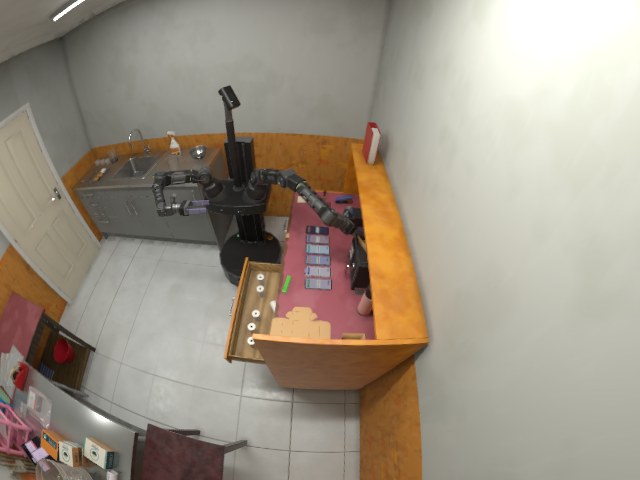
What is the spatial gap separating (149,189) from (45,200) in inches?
52.04

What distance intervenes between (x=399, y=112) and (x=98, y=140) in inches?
127.19

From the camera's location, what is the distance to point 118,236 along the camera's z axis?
2.467 meters

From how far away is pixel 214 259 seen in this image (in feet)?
7.922

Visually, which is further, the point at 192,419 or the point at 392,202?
the point at 192,419

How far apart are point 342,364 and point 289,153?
192.1 centimetres

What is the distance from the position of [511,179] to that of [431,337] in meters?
0.592

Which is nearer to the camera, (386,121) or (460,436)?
(460,436)

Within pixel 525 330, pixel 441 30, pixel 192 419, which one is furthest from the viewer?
pixel 192 419

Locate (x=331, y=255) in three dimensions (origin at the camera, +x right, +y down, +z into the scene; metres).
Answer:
(0.075, 0.101, 1.614)

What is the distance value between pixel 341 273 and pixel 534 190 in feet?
4.055

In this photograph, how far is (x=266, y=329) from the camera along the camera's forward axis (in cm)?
137.9

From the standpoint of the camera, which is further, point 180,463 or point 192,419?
point 192,419

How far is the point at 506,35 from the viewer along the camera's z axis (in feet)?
1.120

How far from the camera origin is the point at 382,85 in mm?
1576

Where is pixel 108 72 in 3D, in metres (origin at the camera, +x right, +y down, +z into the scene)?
(-2.105, -1.667, 1.403)

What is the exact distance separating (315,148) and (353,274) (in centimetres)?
136.0

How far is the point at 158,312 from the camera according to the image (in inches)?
76.40

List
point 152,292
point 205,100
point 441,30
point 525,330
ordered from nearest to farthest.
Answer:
point 525,330 < point 441,30 < point 205,100 < point 152,292

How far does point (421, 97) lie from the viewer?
36.54 inches

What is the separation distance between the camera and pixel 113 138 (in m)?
1.976

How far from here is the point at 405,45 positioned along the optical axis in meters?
1.046

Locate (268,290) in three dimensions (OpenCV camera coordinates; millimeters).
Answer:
(-333, 327, 1558)
